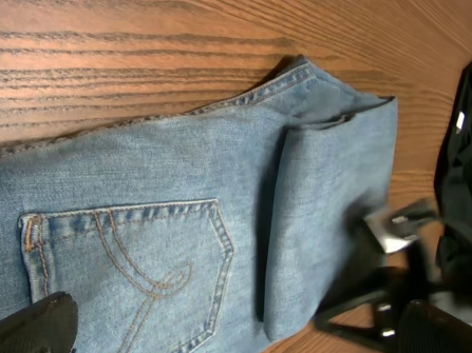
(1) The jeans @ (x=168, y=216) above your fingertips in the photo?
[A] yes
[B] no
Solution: A
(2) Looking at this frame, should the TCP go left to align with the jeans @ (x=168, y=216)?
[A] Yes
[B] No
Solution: A
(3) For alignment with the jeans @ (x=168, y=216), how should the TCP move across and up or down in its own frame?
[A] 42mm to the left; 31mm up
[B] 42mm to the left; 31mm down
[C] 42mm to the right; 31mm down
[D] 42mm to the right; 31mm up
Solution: B
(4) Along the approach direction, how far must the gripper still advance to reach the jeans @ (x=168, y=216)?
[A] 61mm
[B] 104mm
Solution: B
